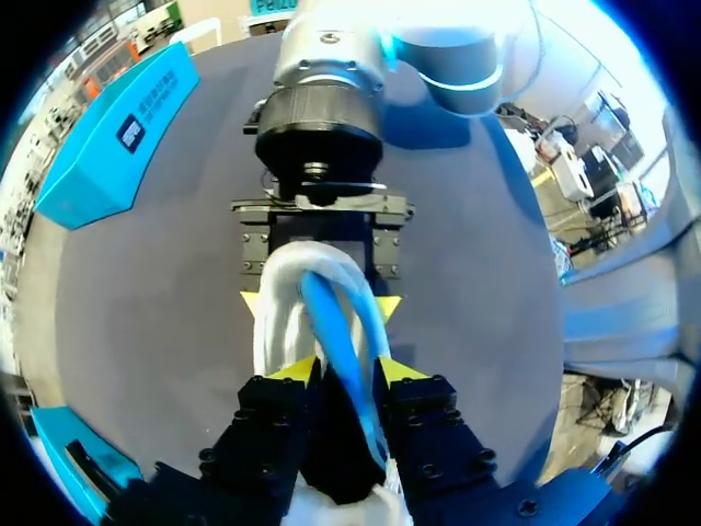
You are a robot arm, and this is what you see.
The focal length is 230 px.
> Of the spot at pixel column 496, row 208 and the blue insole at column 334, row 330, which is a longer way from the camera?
Probably the spot at pixel column 496, row 208.
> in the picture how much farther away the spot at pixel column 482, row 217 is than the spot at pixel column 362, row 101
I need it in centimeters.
About 16 cm.
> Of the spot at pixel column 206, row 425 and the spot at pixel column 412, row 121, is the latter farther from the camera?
Yes
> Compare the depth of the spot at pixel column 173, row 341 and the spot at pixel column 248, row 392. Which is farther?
Farther: the spot at pixel column 173, row 341
